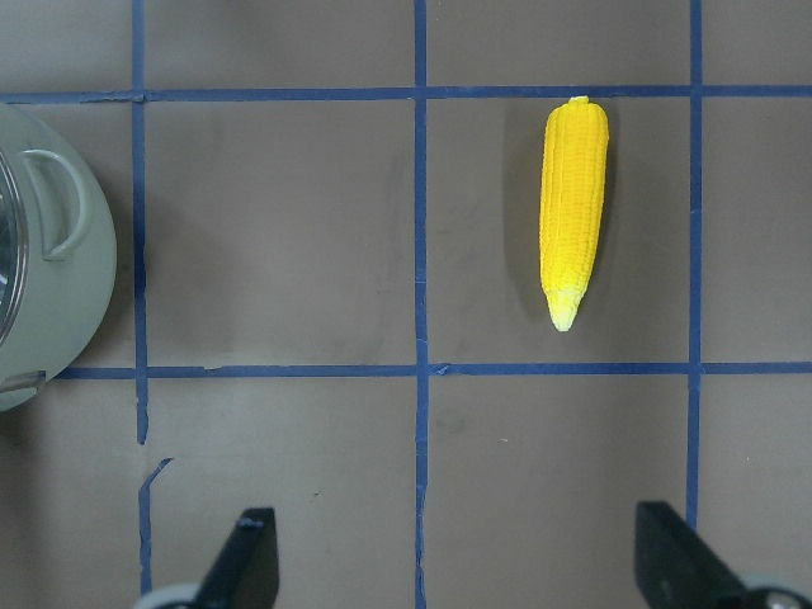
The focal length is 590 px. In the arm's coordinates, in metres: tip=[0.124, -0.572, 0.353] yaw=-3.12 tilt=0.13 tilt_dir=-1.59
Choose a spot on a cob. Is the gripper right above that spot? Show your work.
Cob: pixel (576, 133)
Going straight down, the gripper lands at: (424, 382)
Offset right in the picture ~ 0.120 m
Offset up in the picture ~ 0.197 m
Picture right, in the arm's axes = (cos(yaw), sin(yaw)) = (cos(-3.12), sin(-3.12)) = (-1.000, -0.022)
Picture up, in the arm's axes = (-sin(yaw), cos(yaw)) = (0.022, -1.000)
Move = offset right * picture right + offset up * picture up = 0.120 * (-1.000, -0.022) + 0.197 * (0.022, -1.000) = (-0.116, -0.200) m
Target = tip + move = (0.124, -0.572) + (-0.116, -0.200) = (0.008, -0.772) m
Length of the move = sqrt((-0.116)**2 + (-0.200)**2) = 0.231 m
Lined up (within 0.02 m)? 0.231 >= 0.02, so no
